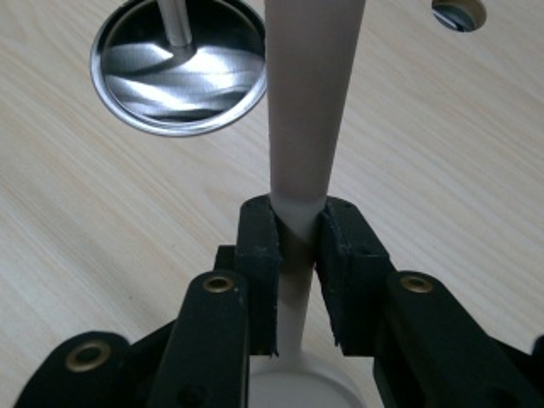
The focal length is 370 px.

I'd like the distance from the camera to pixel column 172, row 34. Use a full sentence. Looking through the camera, pixel column 172, row 34 is about 28 centimetres away.
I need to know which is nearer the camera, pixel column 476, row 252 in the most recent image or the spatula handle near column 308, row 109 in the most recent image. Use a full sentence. Between pixel column 476, row 252 in the most recent image and the spatula handle near column 308, row 109 in the most recent image, the one closer to the camera is the spatula handle near column 308, row 109 in the most recent image.
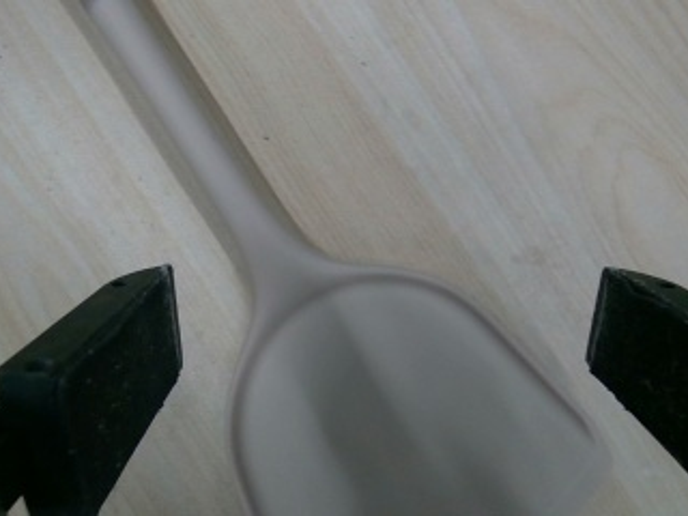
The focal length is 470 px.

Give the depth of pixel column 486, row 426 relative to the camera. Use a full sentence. From the lens, pixel column 486, row 426 is about 16 centimetres away.
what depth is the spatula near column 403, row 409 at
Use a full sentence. The image puts the spatula near column 403, row 409 at a depth of 16 centimetres.
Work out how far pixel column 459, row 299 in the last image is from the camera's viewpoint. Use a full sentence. The camera sees pixel column 459, row 299 in the last image at a depth of 16 centimetres.
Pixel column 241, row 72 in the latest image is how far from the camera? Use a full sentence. Pixel column 241, row 72 in the latest image appears at a camera distance of 16 centimetres.
